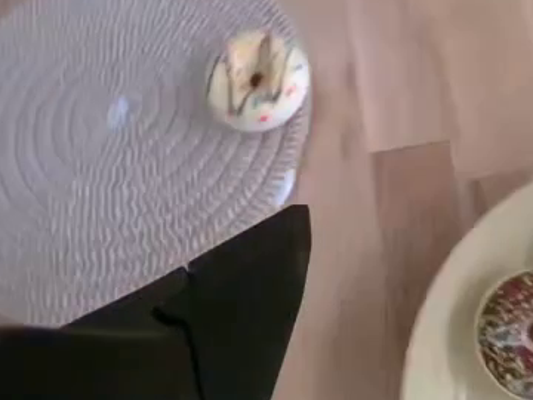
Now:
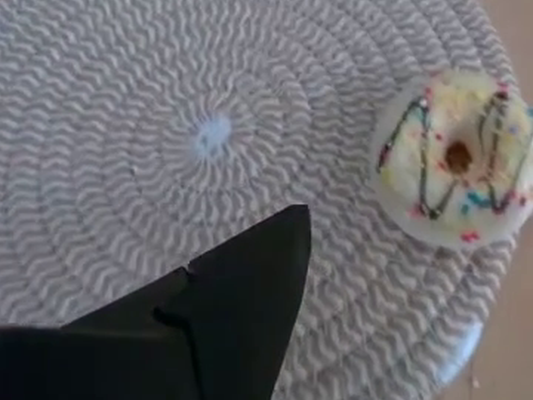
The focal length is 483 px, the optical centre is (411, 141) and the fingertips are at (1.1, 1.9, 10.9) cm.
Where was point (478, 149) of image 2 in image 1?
[259, 71]
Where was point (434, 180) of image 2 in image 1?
[238, 94]
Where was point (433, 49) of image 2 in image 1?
[240, 25]
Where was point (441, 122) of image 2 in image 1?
[239, 63]
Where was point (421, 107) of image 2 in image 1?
[222, 57]
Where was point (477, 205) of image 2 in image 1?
[262, 100]
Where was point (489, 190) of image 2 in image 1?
[268, 91]
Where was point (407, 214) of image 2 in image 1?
[226, 117]
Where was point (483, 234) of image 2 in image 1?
[269, 115]
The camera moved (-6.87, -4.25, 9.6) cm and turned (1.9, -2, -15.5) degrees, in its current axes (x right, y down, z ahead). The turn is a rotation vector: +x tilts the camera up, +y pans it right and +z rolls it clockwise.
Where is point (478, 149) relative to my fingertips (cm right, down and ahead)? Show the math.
In image 1: (259, 71)
Lens distortion: small
Corrected for the turn = (259, 71) rotated by (-1.9, 2, 15.5) degrees = (300, 52)
Parallax in x = 300 - 478 = -178 px
Pixels from centre = 300 - 411 = -111 px
Depth = (focal length * move right - pixels from centre * move ahead) / parallax = (483 * (-6.87) - (-111) * 9.6) / (-178) = (-3318.21 - (-1065.6)) / (-178) = -2252.61 / (-178) = 12.7 cm
Right of the camera = (x - centre x) * depth / focal length = (478 - 411) * 12.7 / 483 = 1.8 cm
Down from the camera = (y - centre y) * depth / focal length = (149 - 141) * 12.7 / 483 = 0.2 cm
From the fingertips = (right, down, depth) - fingertips = (1.8, 0.2, 12.7) - (1.1, 1.9, 10.9) = (0.7, -1.7, 1.8) cm
Between the fingers? no
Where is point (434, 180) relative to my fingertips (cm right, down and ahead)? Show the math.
In image 1: (238, 94)
Lens distortion: small
Corrected for the turn = (238, 94) rotated by (-1.9, 2, 15.5) degrees = (274, 69)
Parallax in x = 274 - 434 = -160 px
Pixels from centre = 274 - 411 = -137 px
Depth = (focal length * move right - pixels from centre * move ahead) / parallax = (483 * (-6.87) - (-137) * 9.6) / (-160) = (-3318.21 - (-1315.2)) / (-160) = -2003.01 / (-160) = 12.5 cm
Right of the camera = (x - centre x) * depth / focal length = (434 - 411) * 12.5 / 483 = 0.6 cm
Down from the camera = (y - centre y) * depth / focal length = (180 - 141) * 12.5 / 483 = 1.0 cm
From the fingertips = (right, down, depth) - fingertips = (0.6, 1.0, 12.5) - (1.1, 1.9, 10.9) = (-0.5, -0.9, 1.6) cm
Between the fingers? no
